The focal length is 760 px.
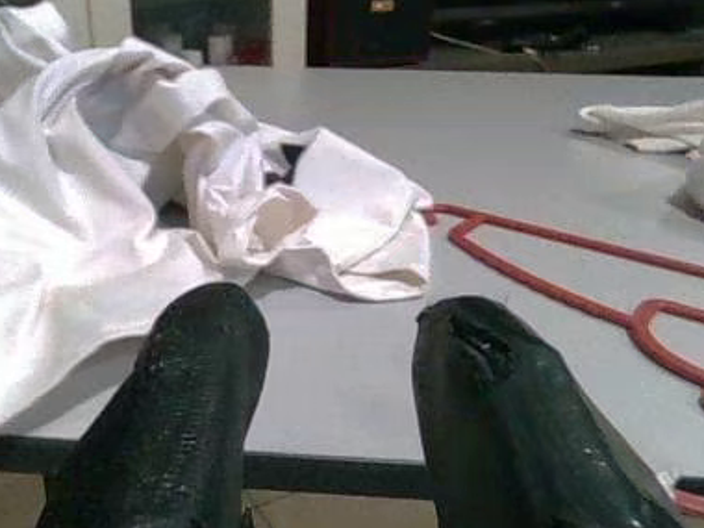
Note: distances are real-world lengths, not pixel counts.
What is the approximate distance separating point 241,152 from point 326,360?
0.14 m

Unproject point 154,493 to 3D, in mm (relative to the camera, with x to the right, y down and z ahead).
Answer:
(-16, 18, 59)

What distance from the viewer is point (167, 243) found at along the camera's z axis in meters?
0.35

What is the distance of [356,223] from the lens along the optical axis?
414 mm

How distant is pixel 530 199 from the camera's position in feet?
1.67

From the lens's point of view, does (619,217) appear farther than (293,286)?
Yes

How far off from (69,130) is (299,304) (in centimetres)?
14.4

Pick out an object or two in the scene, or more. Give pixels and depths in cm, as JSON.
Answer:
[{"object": "crumpled white garment", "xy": [30, 260], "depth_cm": 32.5}]

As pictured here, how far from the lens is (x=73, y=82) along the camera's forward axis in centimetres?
35.9

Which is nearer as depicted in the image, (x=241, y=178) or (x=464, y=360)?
(x=464, y=360)

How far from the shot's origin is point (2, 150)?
1.168ft

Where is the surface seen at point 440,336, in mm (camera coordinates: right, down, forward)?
(10, 9, 92)

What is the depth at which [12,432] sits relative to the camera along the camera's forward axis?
0.26 metres

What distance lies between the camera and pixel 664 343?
33.9 cm

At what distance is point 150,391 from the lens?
7.0 centimetres

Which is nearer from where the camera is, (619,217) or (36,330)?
(36,330)

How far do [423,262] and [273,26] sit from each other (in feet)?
3.35

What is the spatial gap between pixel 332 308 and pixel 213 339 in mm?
276
